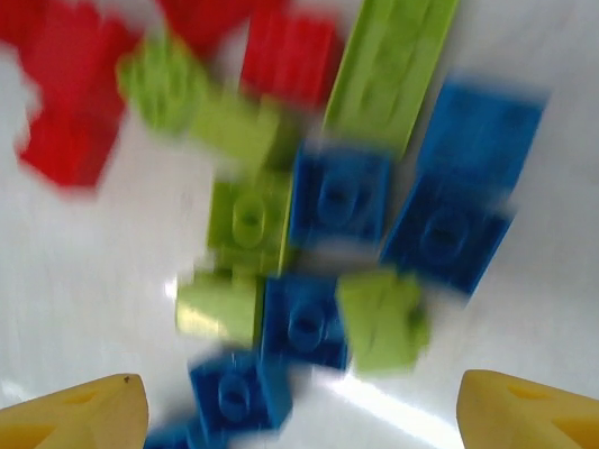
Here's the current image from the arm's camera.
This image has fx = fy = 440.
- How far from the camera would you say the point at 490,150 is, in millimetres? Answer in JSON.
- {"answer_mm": 139}
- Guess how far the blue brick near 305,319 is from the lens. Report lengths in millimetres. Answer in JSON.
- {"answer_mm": 160}
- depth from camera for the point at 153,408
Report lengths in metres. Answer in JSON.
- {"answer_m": 0.206}
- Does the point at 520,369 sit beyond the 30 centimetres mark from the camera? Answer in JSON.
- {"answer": false}
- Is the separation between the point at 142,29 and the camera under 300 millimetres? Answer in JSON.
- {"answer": true}
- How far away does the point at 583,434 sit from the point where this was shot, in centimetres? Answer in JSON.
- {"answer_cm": 7.0}
